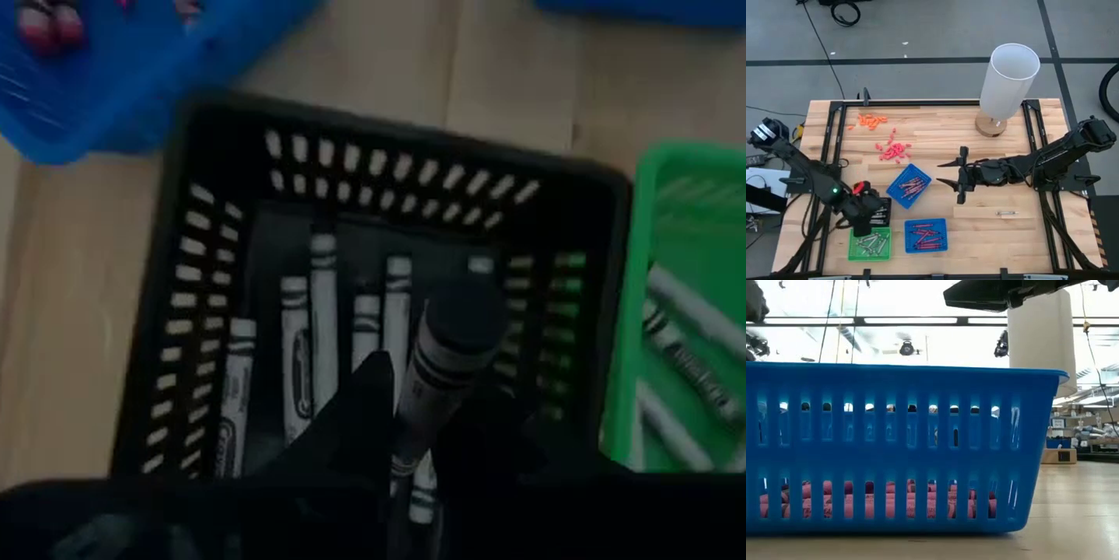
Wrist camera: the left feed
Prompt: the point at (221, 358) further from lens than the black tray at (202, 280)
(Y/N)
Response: Y

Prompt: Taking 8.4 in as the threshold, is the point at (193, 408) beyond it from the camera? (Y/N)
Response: N

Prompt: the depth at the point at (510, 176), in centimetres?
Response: 12.9 cm

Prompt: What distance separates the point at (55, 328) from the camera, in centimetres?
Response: 16.1 cm

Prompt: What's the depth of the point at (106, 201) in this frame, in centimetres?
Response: 16.3 cm

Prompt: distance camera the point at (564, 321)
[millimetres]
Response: 137 mm

